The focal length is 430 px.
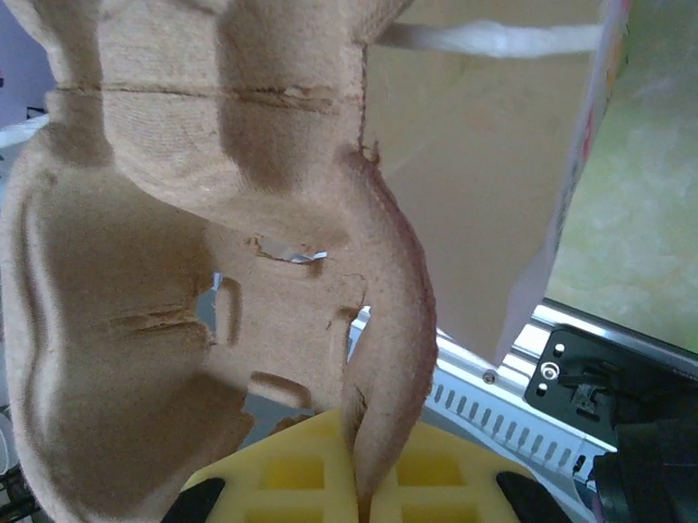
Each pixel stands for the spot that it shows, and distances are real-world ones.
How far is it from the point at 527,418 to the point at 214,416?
0.303 meters

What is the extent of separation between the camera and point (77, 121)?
0.290ft

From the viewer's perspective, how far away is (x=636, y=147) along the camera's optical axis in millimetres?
287

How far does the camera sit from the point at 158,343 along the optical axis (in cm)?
11.6

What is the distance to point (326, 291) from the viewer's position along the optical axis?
0.109 metres

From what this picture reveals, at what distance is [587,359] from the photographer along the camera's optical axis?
0.316m

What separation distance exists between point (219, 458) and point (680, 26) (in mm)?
353

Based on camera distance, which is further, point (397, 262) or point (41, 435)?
point (41, 435)

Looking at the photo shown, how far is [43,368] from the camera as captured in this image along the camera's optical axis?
9.9cm

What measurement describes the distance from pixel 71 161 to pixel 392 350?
7.9 cm

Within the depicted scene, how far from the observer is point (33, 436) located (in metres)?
0.100

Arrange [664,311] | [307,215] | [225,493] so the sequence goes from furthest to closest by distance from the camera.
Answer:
1. [664,311]
2. [307,215]
3. [225,493]

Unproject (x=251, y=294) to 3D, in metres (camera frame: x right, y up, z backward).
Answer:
(-0.028, -0.009, -0.120)

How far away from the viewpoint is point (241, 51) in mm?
66

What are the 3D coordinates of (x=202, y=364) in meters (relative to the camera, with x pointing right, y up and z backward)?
(-0.045, -0.031, -0.127)

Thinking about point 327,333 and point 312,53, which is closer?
point 312,53

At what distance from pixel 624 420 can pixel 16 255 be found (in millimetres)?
365

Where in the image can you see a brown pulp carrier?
[195,219]
